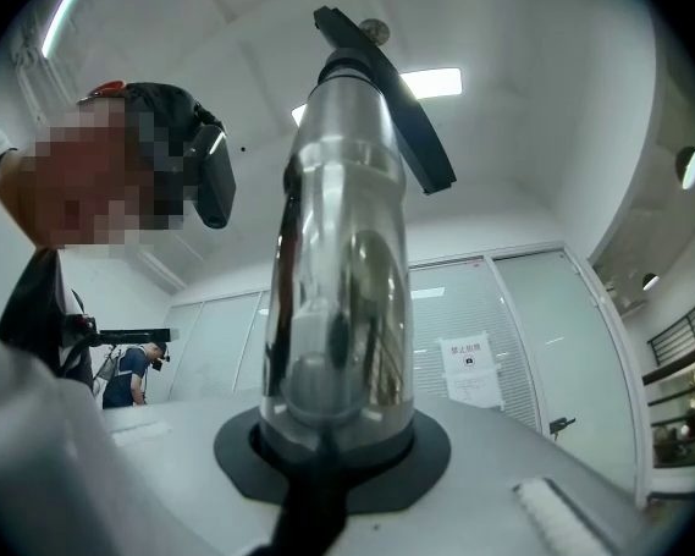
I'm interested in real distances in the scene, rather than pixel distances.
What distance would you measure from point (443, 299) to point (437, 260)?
356mm

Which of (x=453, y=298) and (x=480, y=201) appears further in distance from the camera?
(x=480, y=201)

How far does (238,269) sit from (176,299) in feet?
4.683

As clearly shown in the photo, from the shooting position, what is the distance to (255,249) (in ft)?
7.590

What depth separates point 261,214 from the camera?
7.852ft

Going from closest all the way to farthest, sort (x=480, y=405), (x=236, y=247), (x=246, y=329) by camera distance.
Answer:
(x=480, y=405)
(x=246, y=329)
(x=236, y=247)

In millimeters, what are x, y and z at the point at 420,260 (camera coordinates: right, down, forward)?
(605, -144, 1465)

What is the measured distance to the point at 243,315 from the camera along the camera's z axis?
1669mm

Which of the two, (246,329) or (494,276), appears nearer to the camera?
(494,276)

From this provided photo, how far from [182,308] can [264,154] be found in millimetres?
2399

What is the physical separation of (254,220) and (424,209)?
7.425ft

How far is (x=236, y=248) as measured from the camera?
8.252 feet

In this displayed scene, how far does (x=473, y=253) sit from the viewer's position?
1357mm

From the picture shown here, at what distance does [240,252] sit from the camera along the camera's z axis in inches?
95.23

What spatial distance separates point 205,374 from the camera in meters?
1.358

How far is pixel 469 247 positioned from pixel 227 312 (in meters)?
2.459

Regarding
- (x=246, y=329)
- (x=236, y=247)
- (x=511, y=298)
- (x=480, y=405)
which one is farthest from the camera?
(x=236, y=247)

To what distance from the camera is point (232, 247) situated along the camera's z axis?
258.4 centimetres

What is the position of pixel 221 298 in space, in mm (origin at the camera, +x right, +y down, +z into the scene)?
(-1512, 240, 1933)

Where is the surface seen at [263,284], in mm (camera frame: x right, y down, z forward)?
(-901, 61, 1854)

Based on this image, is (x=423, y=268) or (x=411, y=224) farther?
(x=411, y=224)

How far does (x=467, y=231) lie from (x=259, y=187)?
2446mm

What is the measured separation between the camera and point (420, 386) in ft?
3.104
